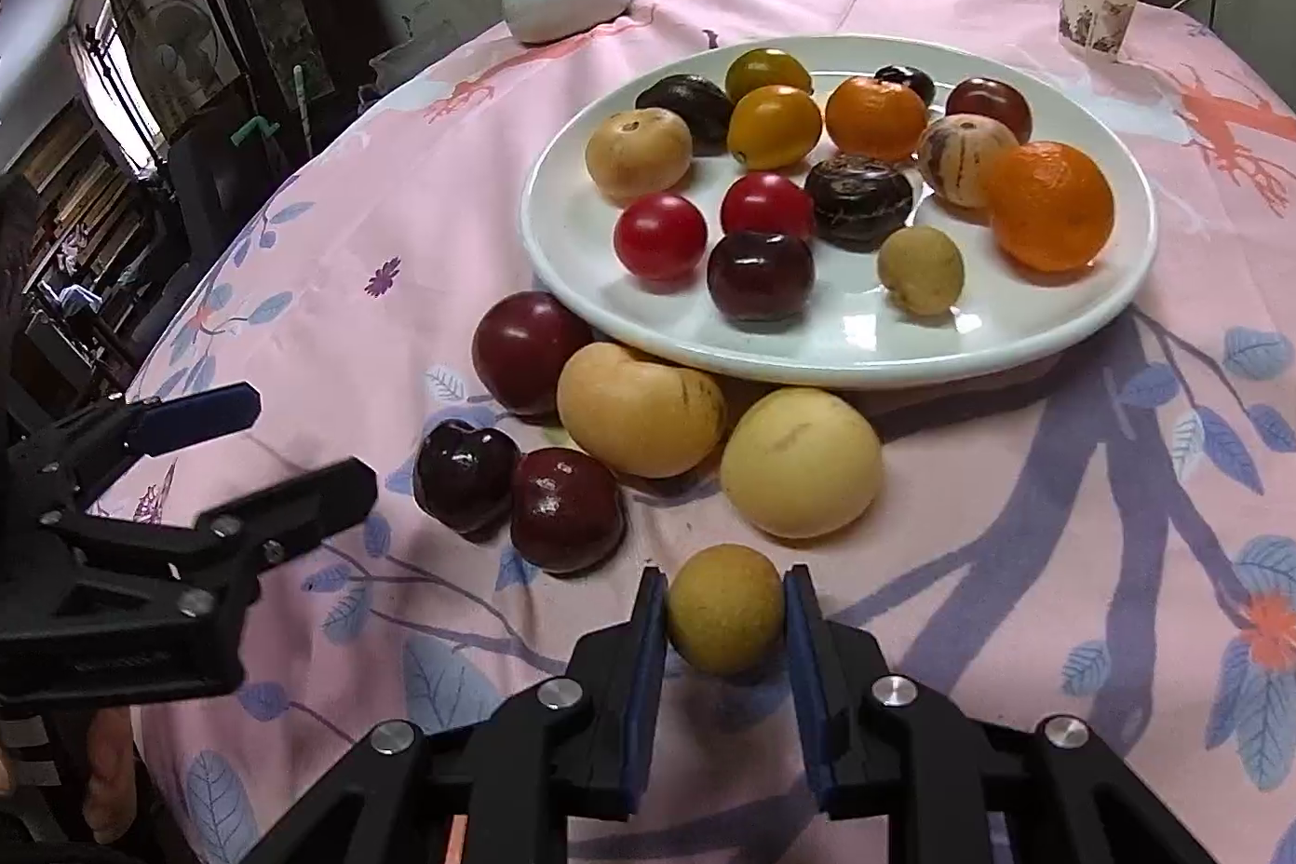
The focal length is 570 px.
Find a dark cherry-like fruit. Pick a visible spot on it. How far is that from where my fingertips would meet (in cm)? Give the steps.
Where the fingertips would meet: at (733, 598), depth ≈ 12.9 cm
Dark cherry-like fruit: at (568, 522), depth ≈ 13.9 cm
Ahead = object depth − fingertip depth = 13.9 − 12.9 = 1.0 cm
Right of the fingertips ≈ -4.1 cm
Down from the fingertips ≈ -1.6 cm
Distance = √(ahead² + right² + down²) = √(1.0² + (-4.1)² + (-1.6)²) = 4.5 cm
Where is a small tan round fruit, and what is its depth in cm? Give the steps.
Pixel: (728, 589)
Edges: (725, 545), (725, 675)
Apparent span = 675 − 545 = 130 px
Actual span ≈ 2.7 cm
Depth = focal length × actual span / apparent span = 570 × 2.7 / 130 = 11.8 cm
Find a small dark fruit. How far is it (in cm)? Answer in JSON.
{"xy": [465, 467], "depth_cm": 15.0}
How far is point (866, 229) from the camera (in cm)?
18.6
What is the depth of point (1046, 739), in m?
0.06
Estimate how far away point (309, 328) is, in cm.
24.9
